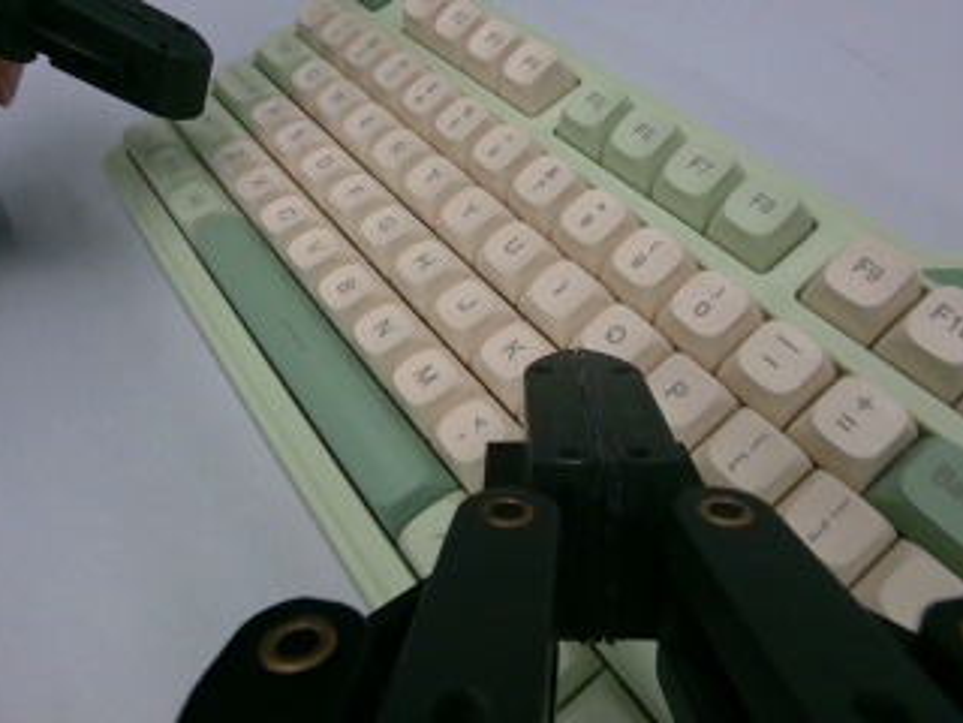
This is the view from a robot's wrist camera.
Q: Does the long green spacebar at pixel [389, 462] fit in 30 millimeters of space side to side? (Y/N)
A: Y
